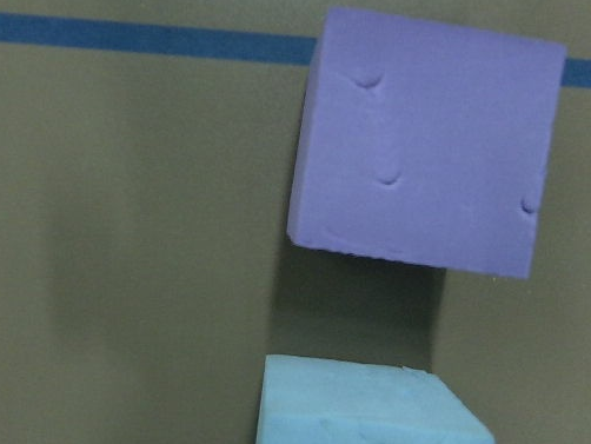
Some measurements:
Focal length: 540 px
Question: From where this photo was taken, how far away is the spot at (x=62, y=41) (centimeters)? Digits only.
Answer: 19

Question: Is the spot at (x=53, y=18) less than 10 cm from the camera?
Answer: No

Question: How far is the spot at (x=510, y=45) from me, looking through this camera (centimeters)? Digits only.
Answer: 14

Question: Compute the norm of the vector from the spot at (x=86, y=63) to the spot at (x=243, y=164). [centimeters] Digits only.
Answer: 7

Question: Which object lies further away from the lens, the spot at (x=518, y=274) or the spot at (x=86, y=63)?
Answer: spot at (x=86, y=63)

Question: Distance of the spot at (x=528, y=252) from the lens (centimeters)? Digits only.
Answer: 14

